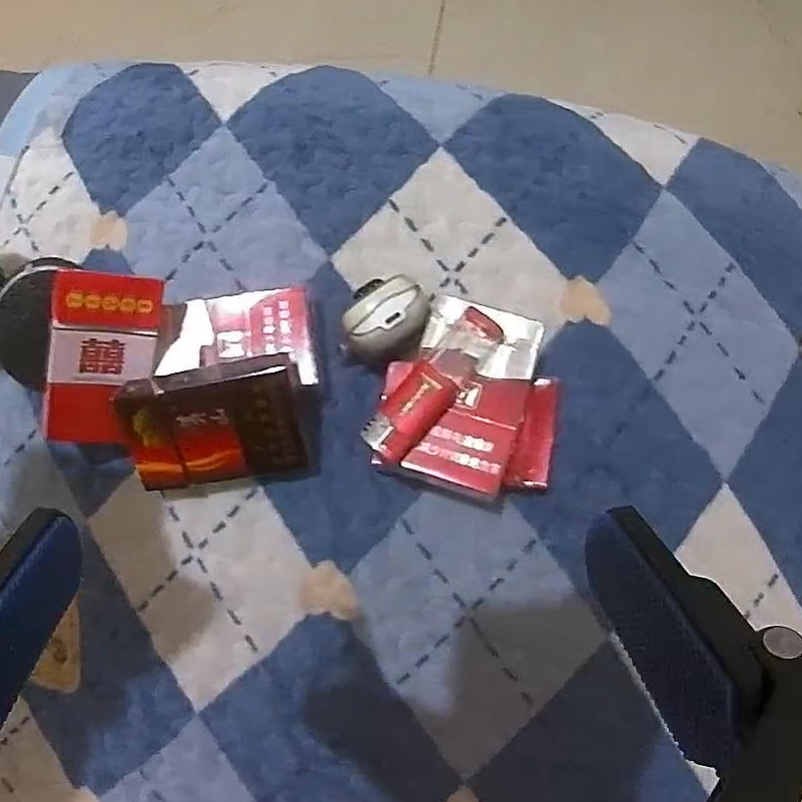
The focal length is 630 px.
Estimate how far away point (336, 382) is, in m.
0.390
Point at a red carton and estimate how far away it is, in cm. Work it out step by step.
Position in the image: (104, 316)
Edges: (93, 443), (110, 273)
Span in pixels = √((110 - 93)² + (443 - 273)²) = 171 px
True span ≈ 10.2 cm
Distance = focal length × true span / span in pixels = 630 × 10.2 / 171 = 37.6 cm
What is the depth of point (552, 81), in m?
1.091
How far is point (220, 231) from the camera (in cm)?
43.0
